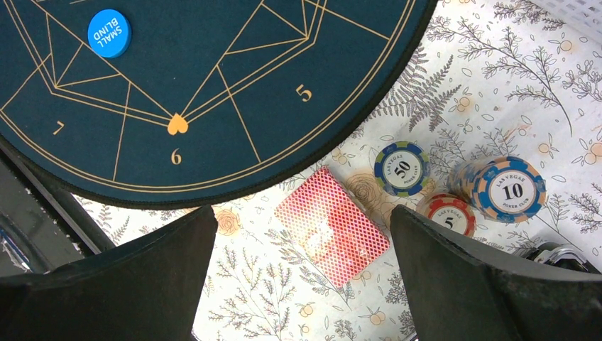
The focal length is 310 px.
### Which direction word would mislead someone about where the red-backed card deck is relative to the blue small-blind disc, right or left?
left

### Which side of the blue small-blind disc, left or right, should a spoon go if it must sit between the blue small-blind disc and the red-backed card deck in the picture?
right

### Turn the image upside down: which of the blue small-blind disc or the red-backed card deck would now appear higher?
the red-backed card deck

